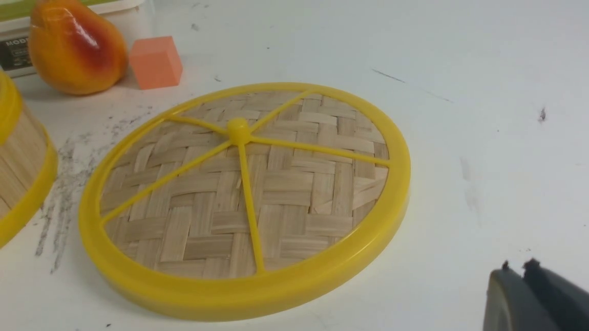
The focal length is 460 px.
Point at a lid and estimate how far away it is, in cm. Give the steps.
Location: (249, 190)
Edges: (87, 249), (407, 153)
Span in pixels = sqrt((407 - 87)^2 + (249 - 153)^2) = 334 px
Physical span: about 20.7 cm
Depth = focal length * physical span / span in pixels = 460 * 20.7 / 334 = 28.5 cm
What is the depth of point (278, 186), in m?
0.284
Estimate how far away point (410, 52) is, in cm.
44.5
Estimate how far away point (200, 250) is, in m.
0.259
